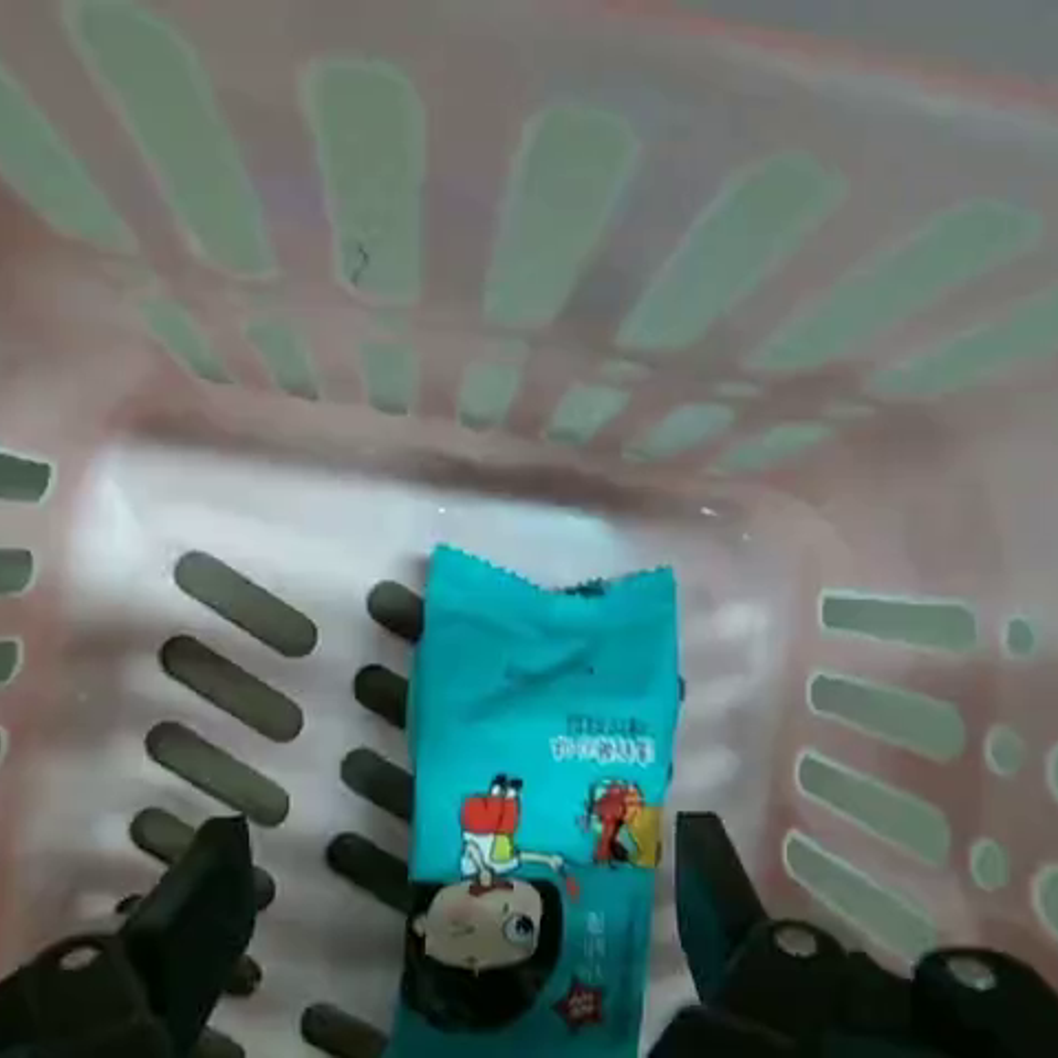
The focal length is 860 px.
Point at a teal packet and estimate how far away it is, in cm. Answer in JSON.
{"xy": [545, 693], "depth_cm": 15.8}
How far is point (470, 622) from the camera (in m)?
0.161
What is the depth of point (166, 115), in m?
0.069
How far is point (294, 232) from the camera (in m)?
0.088
